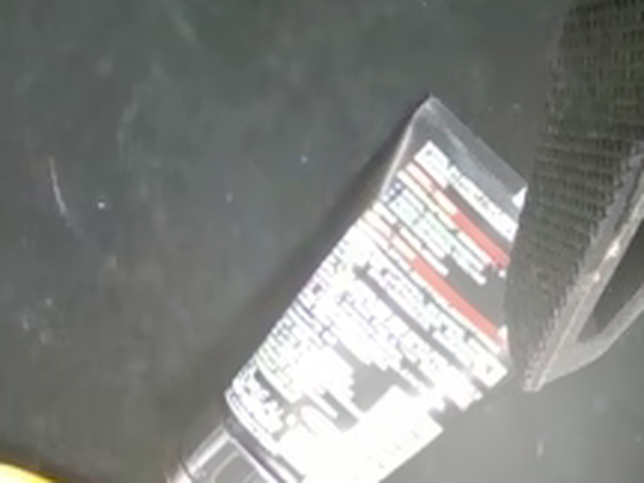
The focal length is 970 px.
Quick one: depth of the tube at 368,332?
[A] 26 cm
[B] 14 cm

[A]

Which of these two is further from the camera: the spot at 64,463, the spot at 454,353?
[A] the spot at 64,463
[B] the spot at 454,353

[A]

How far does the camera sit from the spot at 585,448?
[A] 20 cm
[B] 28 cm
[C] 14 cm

[B]

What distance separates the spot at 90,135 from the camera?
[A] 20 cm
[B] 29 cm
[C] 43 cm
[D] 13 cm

[B]

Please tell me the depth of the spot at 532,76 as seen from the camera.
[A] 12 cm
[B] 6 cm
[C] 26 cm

[C]

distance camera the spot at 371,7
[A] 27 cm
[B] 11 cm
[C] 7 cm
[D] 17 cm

[A]

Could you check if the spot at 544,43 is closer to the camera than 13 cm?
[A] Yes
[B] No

[B]

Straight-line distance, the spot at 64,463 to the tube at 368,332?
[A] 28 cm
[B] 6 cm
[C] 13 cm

[C]

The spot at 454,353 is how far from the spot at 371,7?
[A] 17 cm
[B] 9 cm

[B]

